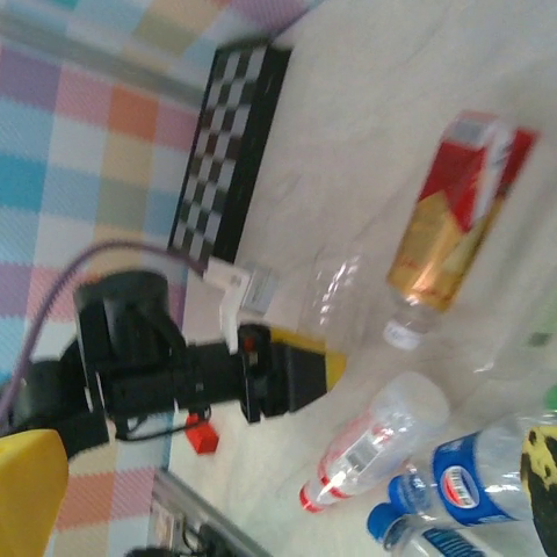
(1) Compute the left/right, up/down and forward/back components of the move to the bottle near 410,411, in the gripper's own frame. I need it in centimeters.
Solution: right: 9.1 centimeters / down: 16.5 centimeters / forward: 19.3 centimeters
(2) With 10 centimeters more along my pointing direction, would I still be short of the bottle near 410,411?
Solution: yes
